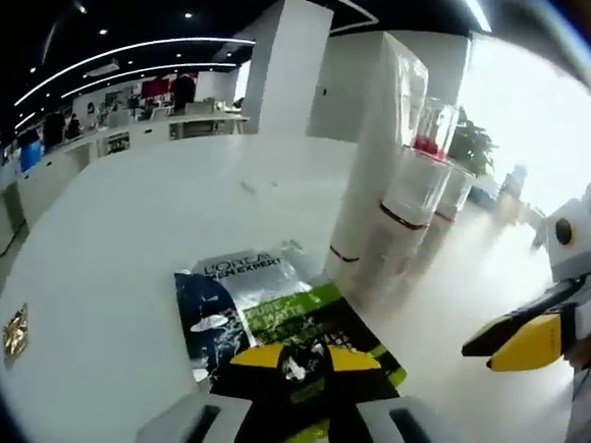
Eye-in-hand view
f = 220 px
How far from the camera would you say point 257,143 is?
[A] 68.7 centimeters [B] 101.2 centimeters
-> [A]
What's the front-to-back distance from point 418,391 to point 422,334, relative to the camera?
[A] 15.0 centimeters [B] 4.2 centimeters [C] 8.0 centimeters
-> [B]
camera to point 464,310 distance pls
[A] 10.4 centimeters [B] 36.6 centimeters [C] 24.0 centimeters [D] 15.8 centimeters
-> [D]
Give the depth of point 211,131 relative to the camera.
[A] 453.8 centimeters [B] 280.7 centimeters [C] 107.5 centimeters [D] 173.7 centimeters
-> [B]
